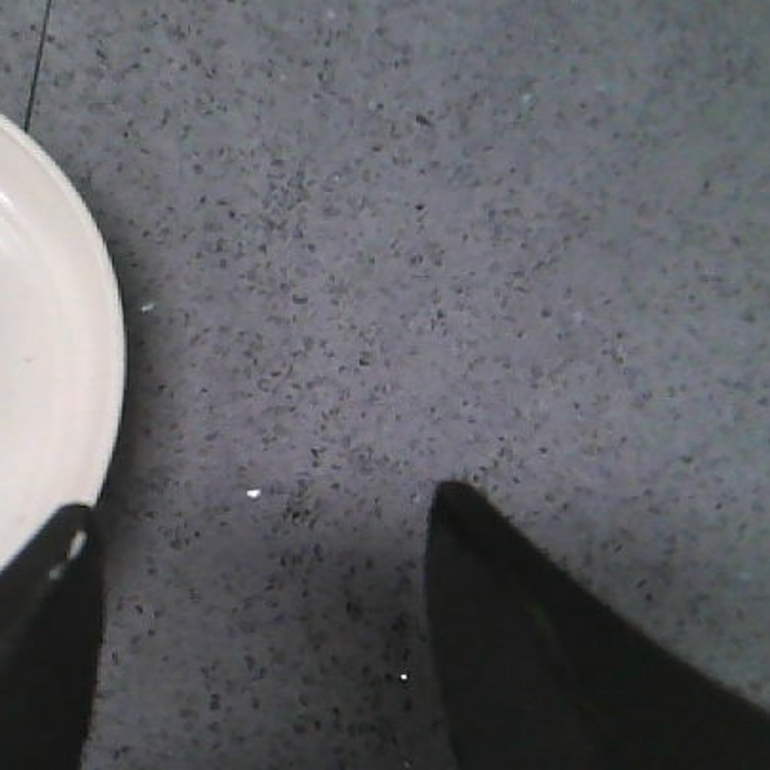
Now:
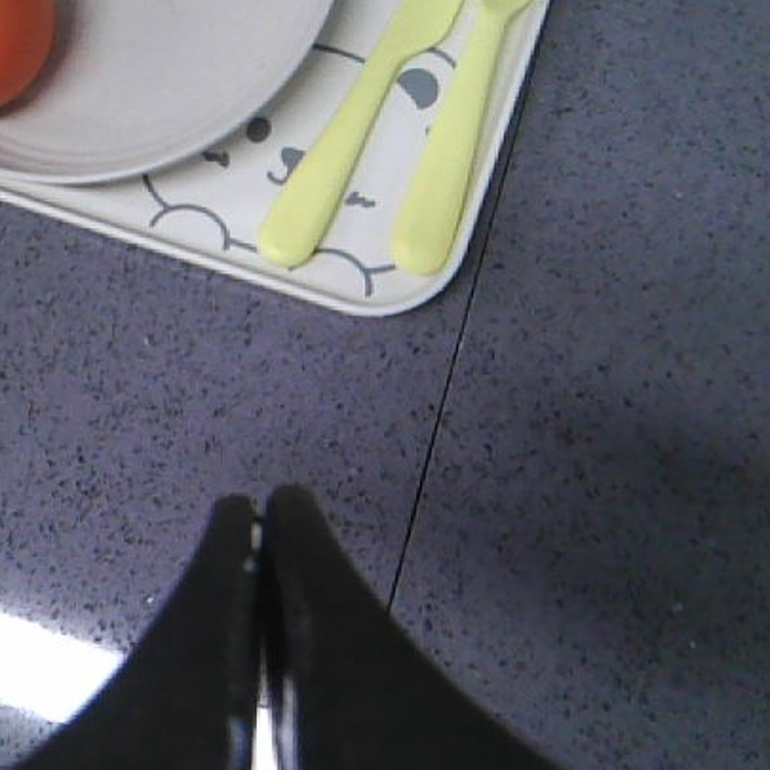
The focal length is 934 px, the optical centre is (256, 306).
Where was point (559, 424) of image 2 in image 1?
[166, 19]
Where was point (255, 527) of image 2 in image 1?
on the gripper
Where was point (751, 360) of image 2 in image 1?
out of view
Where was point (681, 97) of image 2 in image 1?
out of view
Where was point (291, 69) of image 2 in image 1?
out of view
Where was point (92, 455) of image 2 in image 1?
out of view
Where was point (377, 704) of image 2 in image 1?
on the gripper
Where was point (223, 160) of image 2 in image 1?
out of view
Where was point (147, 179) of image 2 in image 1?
out of view
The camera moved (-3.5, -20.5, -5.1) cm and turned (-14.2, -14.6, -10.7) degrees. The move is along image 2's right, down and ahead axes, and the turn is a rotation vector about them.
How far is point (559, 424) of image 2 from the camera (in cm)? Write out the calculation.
Match in image 1: (166, 19)
Lens distortion: small
Corrected for the turn = (166, 19) rotated by (14.2, 14.6, 10.7) degrees = (496, -259)
Shift in y = -259 − 424 = -683 px
Pixels from centre = -259 − 306 = -565 px
Depth = (focal length × move down − pixels from centre × move ahead) ÷ shift = (934 × (-20.5) − (-565) × (-5.1)) ÷ (-683) = (-19147 − 2881.5) ÷ (-683) = -22028.5 ÷ (-683) = 32.3 cm
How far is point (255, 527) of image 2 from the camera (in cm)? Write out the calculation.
Match in image 1: it moves with the camera, so can't triangulate
Depth ≈ 10.3 cm
